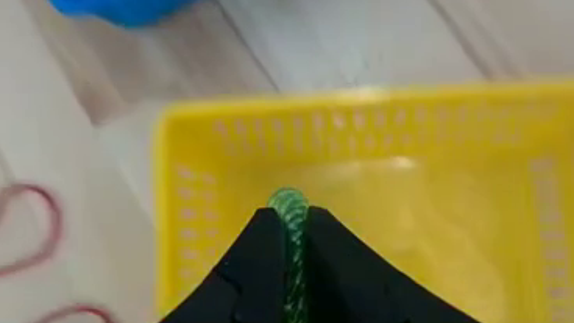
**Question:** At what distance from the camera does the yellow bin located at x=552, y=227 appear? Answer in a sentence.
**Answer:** The camera is 20.1 cm from the yellow bin located at x=552, y=227.

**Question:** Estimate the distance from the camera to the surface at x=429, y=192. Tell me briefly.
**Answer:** Depth: 21.6 cm.

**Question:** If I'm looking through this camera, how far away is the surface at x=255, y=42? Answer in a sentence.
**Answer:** I'd say 22.7 cm.

